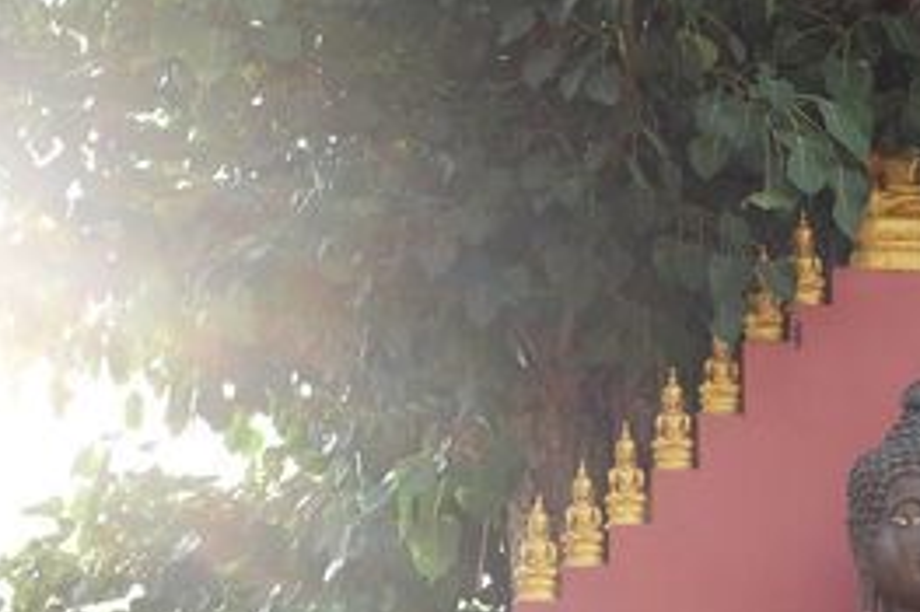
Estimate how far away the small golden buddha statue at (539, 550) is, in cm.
718.8
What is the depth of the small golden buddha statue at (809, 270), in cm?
736.3
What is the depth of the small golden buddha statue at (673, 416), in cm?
727.3
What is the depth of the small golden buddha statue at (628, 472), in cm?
722.7
